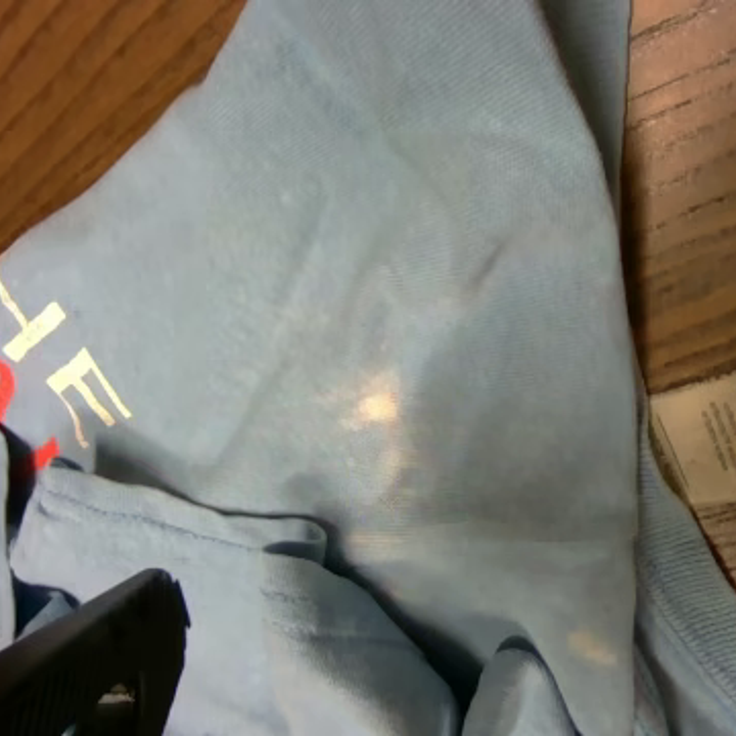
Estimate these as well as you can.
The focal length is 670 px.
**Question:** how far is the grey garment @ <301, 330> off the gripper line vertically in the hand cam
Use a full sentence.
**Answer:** In tool coordinates, the vertical delta from the gripper's pointing axis to the grey garment @ <301, 330> is 0.5 in up.

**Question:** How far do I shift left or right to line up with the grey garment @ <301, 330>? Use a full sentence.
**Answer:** Measured left/right from the fingertips, the grey garment @ <301, 330> sits 1.5 in to the left.

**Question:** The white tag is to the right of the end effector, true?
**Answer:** yep

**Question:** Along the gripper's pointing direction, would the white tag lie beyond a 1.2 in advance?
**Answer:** yep

